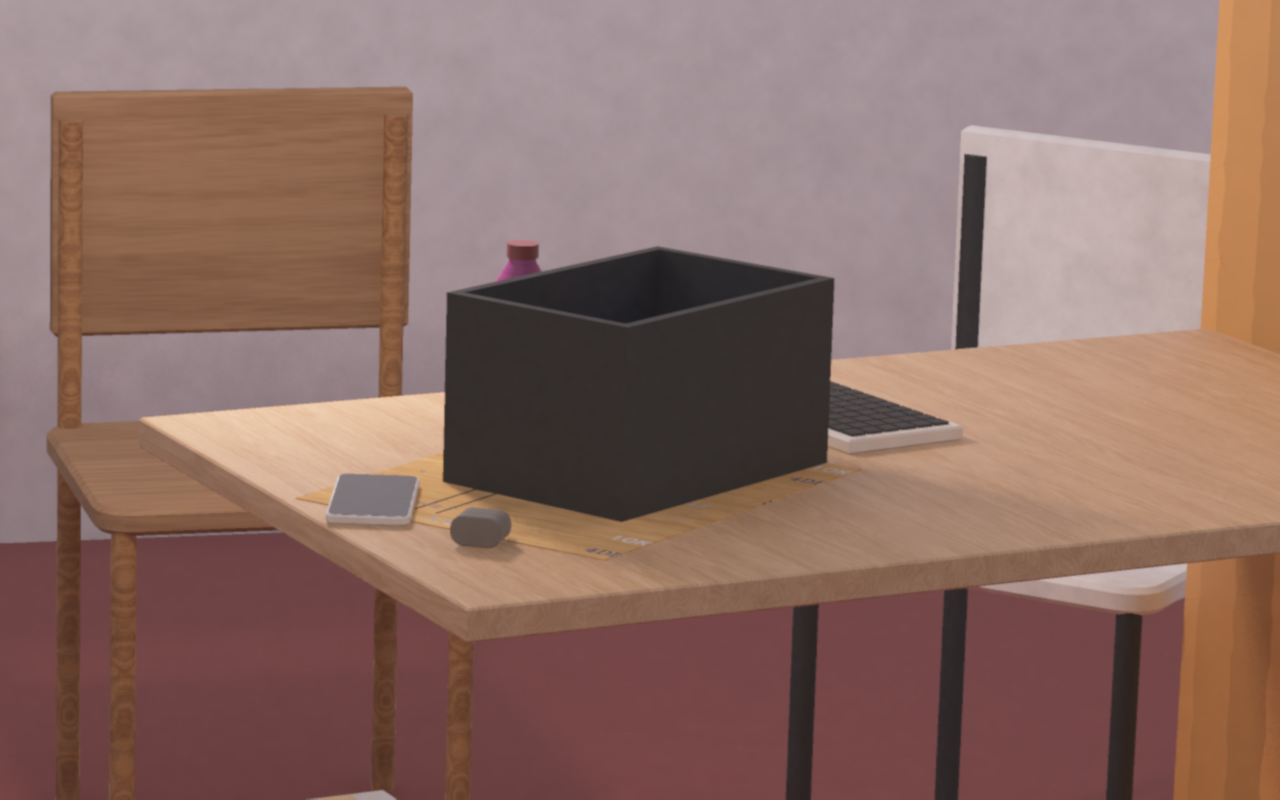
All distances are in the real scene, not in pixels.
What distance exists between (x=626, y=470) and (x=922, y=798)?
180.6cm

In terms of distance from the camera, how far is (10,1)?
6.714 meters

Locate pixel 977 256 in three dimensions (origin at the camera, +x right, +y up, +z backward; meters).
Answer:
(0.383, 0.163, -5.506)

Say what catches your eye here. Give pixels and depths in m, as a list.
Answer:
- plug (480, 527): 4.033 m

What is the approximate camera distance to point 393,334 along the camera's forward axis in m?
5.683

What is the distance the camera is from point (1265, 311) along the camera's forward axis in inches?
192.97

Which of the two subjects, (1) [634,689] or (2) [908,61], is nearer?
(1) [634,689]

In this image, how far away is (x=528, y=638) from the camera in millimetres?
6485

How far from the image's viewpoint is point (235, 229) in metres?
5.617

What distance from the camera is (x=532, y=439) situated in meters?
4.182

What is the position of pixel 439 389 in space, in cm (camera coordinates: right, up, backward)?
(-29.0, 1.5, -700.7)

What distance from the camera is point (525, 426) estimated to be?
13.729 ft

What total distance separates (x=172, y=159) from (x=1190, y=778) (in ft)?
4.567

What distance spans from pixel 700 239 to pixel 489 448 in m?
2.870

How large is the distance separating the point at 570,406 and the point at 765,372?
0.209 metres

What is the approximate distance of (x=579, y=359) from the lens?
4.135m

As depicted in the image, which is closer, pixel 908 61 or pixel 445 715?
pixel 445 715

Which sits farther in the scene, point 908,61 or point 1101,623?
point 908,61
